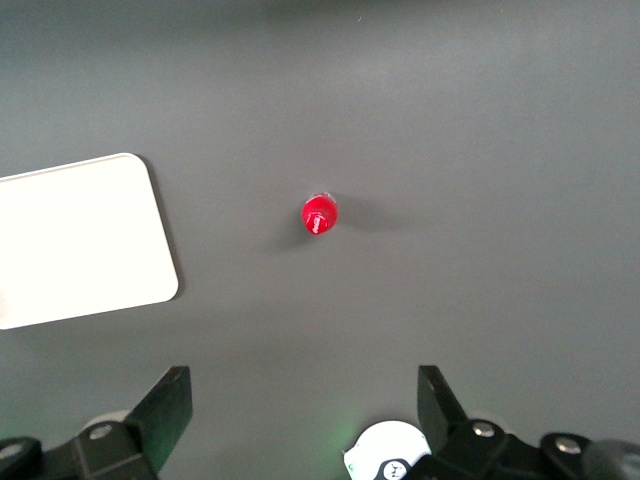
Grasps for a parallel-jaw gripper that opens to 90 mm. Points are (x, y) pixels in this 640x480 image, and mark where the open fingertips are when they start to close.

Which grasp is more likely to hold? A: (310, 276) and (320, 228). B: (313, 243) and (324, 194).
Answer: B

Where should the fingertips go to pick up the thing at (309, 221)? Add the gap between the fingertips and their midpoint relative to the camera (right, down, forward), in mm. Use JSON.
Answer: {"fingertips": [[297, 212], [338, 217]], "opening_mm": 59, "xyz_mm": [-9, -36, 540]}

